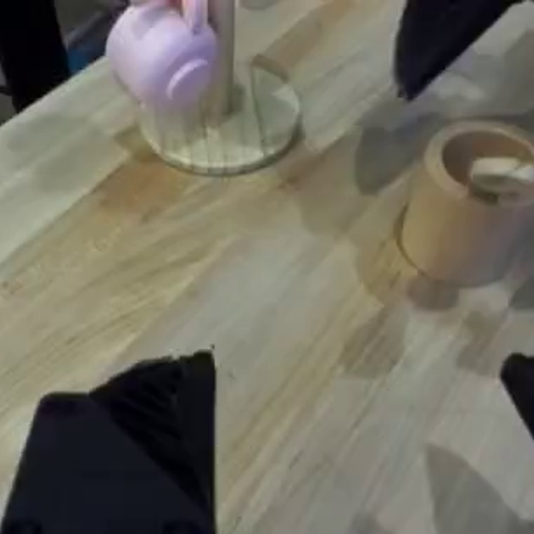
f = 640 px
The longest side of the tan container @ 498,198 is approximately 8 centimetres.
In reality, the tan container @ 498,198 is 6 centimetres wide.
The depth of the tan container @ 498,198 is 28 centimetres.
